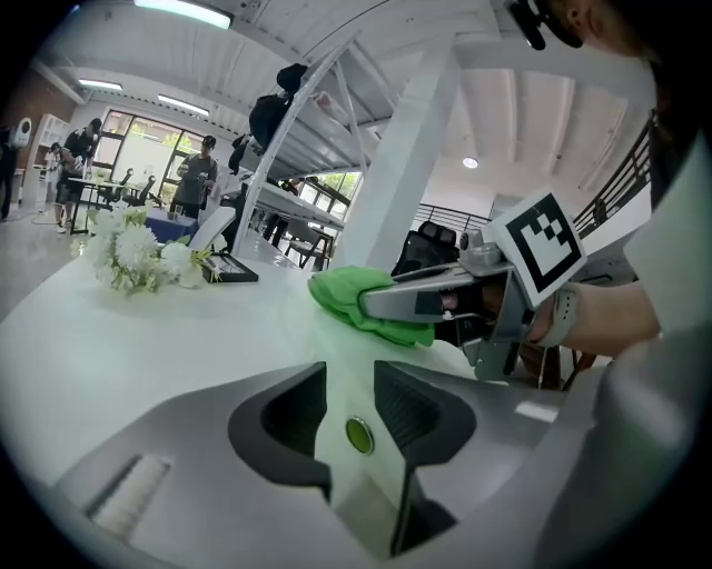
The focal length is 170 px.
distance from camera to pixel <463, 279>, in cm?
11 centimeters
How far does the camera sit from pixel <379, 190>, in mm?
698 millimeters
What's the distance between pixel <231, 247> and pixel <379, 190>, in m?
0.65 meters
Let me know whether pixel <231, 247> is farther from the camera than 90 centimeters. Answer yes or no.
no
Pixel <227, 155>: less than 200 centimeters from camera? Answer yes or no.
no
